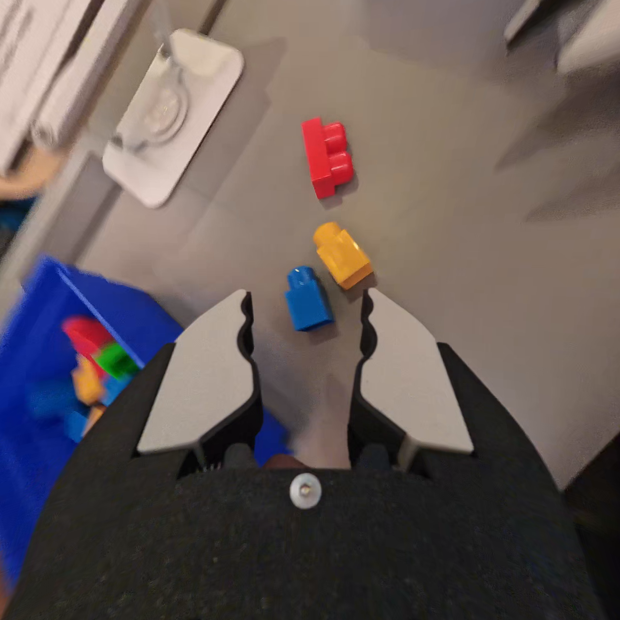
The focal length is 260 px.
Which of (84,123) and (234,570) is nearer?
(234,570)

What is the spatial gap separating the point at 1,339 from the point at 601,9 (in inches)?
19.15

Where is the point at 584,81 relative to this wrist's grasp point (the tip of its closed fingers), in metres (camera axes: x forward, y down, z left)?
(0.057, -0.166, -0.213)

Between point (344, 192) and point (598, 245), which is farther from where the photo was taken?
point (344, 192)

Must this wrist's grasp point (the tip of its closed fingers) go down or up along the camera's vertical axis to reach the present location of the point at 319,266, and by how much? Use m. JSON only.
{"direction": "up", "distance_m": 0.034}

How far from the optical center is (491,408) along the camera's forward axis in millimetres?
68

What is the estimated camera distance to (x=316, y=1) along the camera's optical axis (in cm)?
29.4

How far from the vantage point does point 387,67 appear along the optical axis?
0.26m

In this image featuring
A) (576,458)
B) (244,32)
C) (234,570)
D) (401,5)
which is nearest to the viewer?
(234,570)

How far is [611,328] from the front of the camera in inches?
7.14

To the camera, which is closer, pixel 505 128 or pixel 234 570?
pixel 234 570

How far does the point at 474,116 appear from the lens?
8.89 inches

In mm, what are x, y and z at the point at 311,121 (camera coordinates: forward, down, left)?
(245, -178, -1)

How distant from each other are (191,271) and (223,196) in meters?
0.10

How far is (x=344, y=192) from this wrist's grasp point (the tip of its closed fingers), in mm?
163

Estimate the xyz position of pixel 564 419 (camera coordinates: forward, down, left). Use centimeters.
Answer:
(18.5, 7.8, -18.1)

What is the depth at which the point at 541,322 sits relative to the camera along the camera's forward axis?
195mm

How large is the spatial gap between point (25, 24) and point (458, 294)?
1.286 feet

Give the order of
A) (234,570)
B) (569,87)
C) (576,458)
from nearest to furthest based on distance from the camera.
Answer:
(234,570)
(576,458)
(569,87)

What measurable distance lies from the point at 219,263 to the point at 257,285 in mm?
60

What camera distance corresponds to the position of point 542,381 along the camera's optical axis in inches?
7.52

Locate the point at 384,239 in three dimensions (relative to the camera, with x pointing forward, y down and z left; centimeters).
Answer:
(24.2, -6.6, -6.9)

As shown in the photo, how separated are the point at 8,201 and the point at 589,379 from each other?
2280 millimetres

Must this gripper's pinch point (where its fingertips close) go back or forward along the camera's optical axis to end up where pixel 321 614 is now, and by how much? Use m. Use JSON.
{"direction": "back", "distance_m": 0.107}

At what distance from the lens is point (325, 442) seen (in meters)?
0.24

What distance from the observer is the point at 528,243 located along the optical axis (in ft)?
0.67

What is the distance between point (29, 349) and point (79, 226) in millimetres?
221
